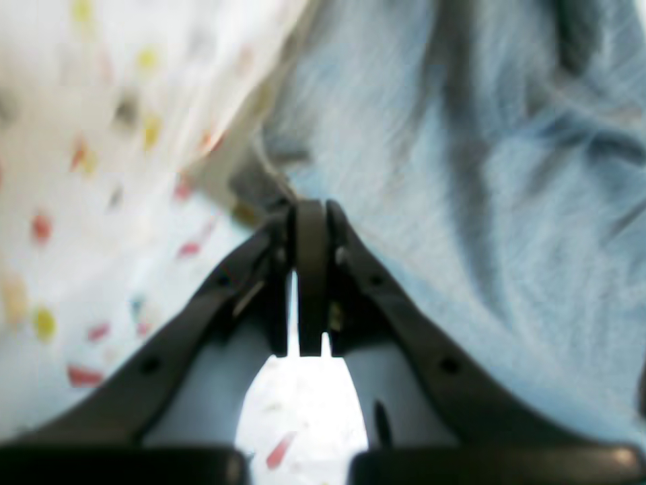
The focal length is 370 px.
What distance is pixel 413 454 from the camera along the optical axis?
3.9 centimetres

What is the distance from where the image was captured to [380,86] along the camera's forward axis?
18.6 cm

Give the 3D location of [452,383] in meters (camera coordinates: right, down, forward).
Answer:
(0.021, 0.023, 0.062)

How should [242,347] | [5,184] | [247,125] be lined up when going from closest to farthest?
[242,347], [5,184], [247,125]

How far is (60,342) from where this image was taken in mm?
142

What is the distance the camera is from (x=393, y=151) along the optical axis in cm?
19.3

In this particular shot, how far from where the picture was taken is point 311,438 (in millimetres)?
193

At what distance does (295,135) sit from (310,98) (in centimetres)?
1.9

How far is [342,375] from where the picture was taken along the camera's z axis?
0.199m

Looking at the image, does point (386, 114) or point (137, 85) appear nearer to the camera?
point (137, 85)

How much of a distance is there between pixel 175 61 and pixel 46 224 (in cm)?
8.4

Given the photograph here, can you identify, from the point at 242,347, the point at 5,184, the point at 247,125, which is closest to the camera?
the point at 242,347

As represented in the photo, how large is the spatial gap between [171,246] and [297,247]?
81mm

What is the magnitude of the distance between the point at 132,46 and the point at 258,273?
0.117 m

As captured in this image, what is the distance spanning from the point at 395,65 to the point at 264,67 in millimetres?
67

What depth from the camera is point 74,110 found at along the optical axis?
13.6 centimetres

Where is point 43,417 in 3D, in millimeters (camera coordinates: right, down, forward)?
(-114, 71, 140)

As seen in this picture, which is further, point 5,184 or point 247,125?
point 247,125

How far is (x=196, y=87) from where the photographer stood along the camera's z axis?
15.5cm

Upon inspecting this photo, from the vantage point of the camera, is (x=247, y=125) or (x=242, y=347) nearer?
(x=242, y=347)

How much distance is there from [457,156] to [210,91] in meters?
0.136

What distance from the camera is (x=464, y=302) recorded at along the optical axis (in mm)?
217

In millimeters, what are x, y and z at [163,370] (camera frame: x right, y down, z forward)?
(-28, 22, 61)
